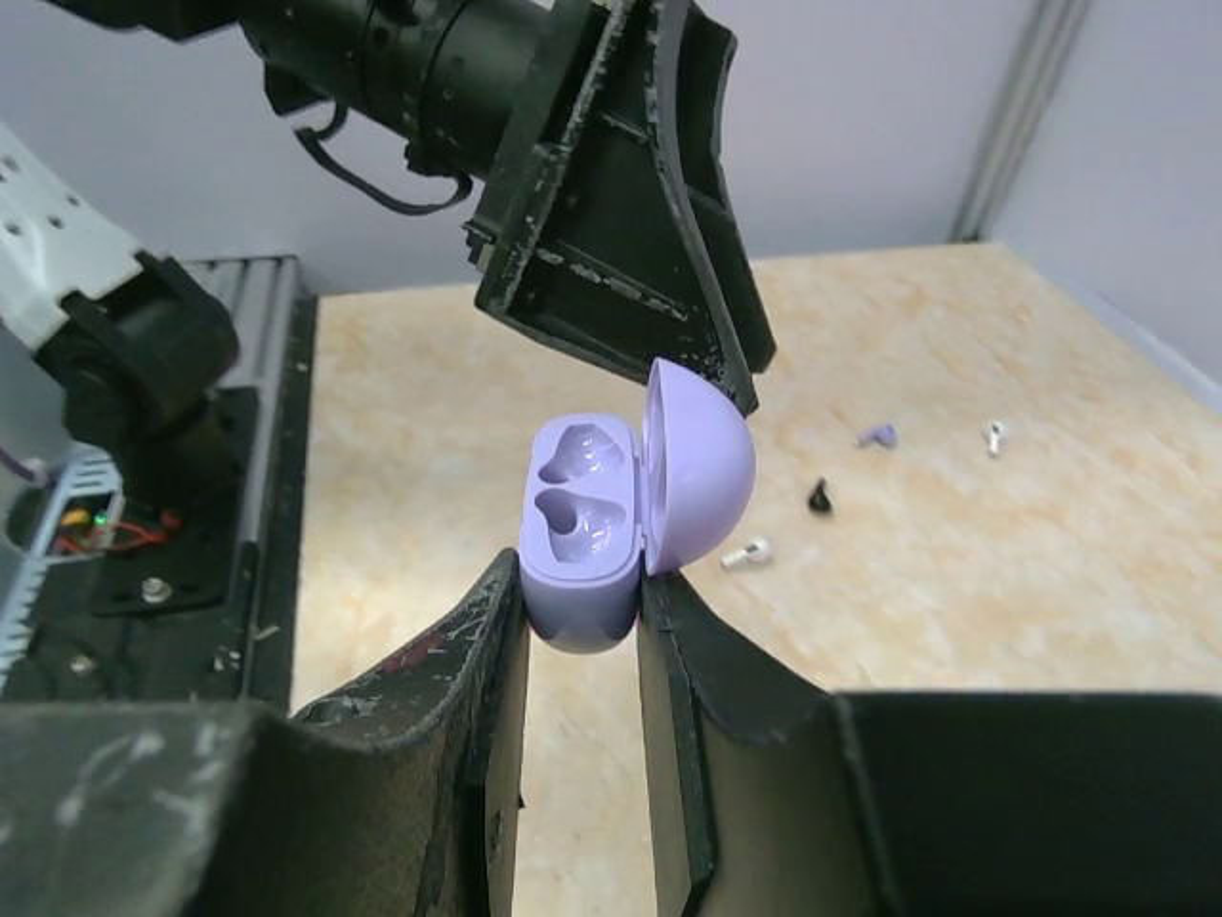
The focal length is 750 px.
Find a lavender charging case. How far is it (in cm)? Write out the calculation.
Pixel: (617, 507)
Opposite edges: (524, 589), (723, 394)
Apparent span = sqrt((723 - 524)^2 + (589 - 394)^2) = 279 px
True span: about 4.7 cm
Distance from the camera = focal length * true span / apparent span = 750 * 4.7 / 279 = 12.6 cm
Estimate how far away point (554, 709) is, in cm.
39.0
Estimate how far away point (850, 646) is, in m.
0.425
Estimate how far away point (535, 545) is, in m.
0.126
